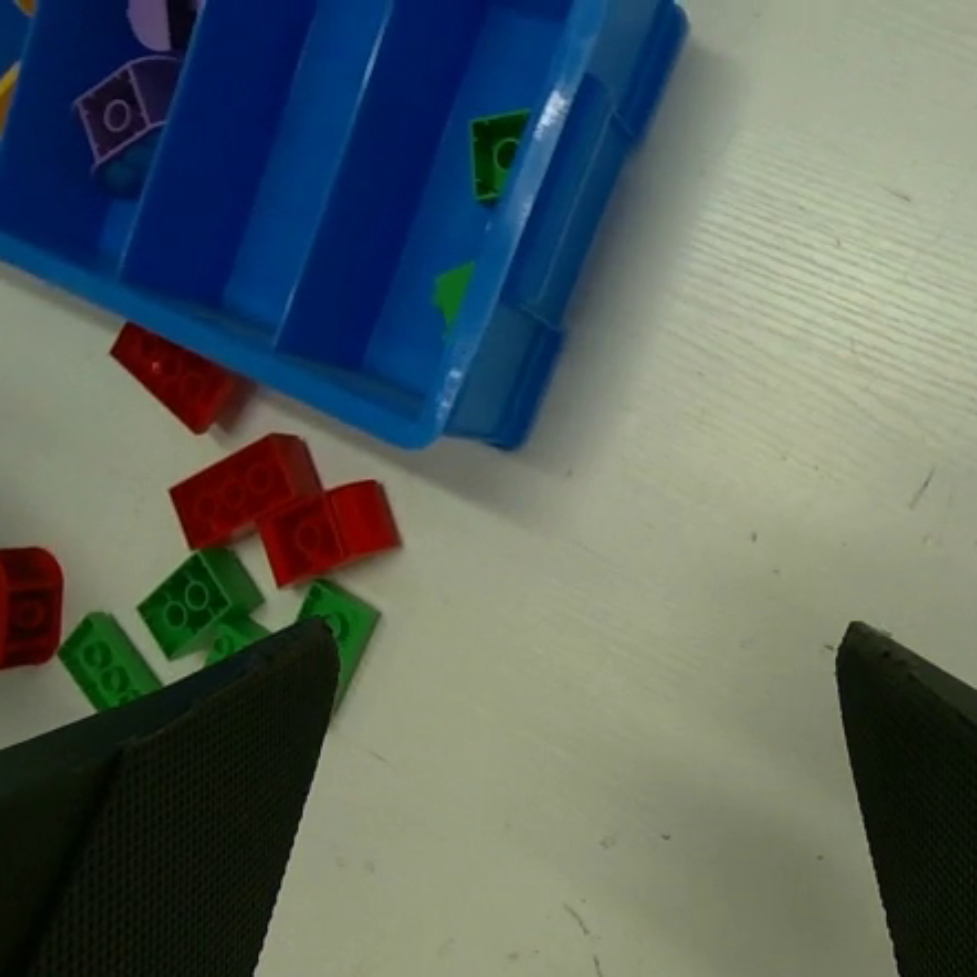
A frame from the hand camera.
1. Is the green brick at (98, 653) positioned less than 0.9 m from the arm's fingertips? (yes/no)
Yes
